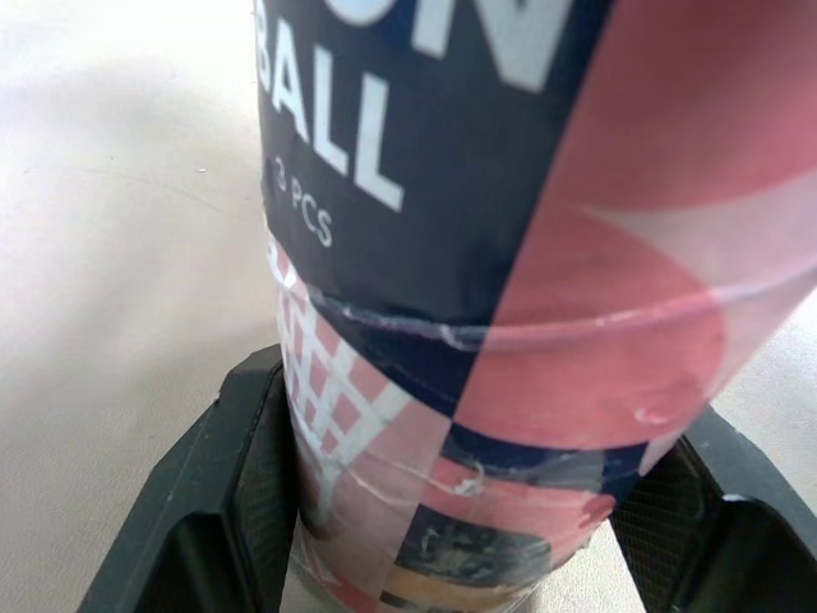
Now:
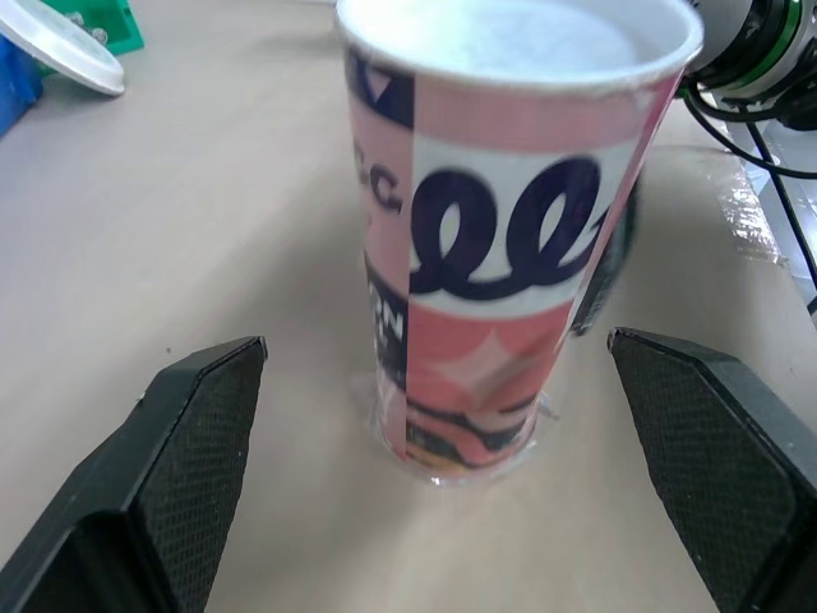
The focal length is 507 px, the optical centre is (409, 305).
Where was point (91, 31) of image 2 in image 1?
out of view
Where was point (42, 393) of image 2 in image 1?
out of view
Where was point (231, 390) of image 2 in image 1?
on the gripper
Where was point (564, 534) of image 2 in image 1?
out of view
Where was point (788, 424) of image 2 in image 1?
on the gripper
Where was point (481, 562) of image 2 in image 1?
out of view
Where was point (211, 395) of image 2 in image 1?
on the gripper
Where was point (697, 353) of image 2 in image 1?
on the gripper
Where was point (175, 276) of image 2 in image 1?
out of view
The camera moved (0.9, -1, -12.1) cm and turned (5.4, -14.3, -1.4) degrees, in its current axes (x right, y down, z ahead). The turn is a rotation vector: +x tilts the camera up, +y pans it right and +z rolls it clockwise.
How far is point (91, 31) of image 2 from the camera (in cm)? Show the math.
Match in image 1: out of view, so can't triangulate
Depth by eye ≈ 47.2 cm
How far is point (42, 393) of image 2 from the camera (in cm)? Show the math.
Match in image 1: out of view, so can't triangulate
Depth by eye ≈ 19.9 cm
